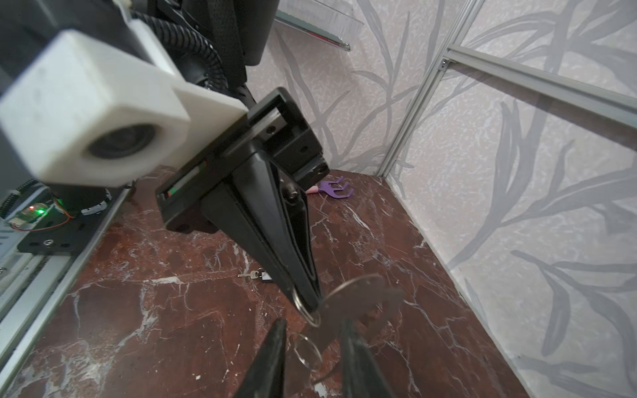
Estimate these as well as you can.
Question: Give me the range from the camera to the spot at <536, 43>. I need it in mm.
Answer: approx. 453 millimetres

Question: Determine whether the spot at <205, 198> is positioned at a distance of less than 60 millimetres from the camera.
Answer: no

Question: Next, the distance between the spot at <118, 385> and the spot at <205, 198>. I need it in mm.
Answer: approx. 284 millimetres

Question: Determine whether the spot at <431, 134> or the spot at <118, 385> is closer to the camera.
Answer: the spot at <118, 385>

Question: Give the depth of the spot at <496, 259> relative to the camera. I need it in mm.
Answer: approx. 485 millimetres

